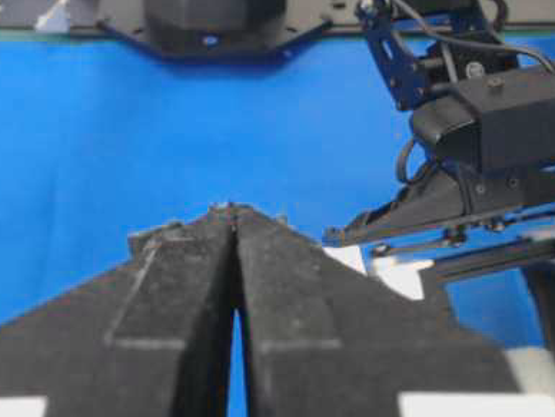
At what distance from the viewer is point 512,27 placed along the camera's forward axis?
0.831 meters

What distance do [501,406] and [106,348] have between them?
0.110ft

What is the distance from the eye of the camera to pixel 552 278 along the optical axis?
0.431m

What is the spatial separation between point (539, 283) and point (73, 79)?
43.8 cm

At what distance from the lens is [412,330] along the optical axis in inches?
3.43

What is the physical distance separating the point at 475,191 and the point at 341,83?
1.172ft

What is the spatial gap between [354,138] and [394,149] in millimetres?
31

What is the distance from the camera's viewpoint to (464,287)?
55.5 cm

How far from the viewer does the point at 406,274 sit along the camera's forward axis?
1.327 feet

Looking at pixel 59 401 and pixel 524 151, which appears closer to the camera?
pixel 59 401

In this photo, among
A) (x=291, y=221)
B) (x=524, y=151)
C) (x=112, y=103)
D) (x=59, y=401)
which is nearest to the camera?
(x=59, y=401)

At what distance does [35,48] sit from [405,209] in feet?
1.562

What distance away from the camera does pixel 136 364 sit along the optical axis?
7.9cm

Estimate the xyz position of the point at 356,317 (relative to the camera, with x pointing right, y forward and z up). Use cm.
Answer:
(0.8, 9.2, -1.1)

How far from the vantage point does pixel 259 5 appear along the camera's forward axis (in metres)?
0.780

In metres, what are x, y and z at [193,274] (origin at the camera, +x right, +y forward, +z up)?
(-0.010, 0.110, -0.008)

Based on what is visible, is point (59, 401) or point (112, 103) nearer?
point (59, 401)

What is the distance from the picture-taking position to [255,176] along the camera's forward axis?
0.641m

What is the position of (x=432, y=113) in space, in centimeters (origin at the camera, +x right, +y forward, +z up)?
(6.4, 38.7, 3.9)

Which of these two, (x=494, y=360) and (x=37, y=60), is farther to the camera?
(x=37, y=60)

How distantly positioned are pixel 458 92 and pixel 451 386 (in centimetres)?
32.2

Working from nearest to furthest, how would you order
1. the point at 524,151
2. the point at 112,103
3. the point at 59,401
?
the point at 59,401 < the point at 524,151 < the point at 112,103

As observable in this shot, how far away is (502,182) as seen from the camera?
403 mm
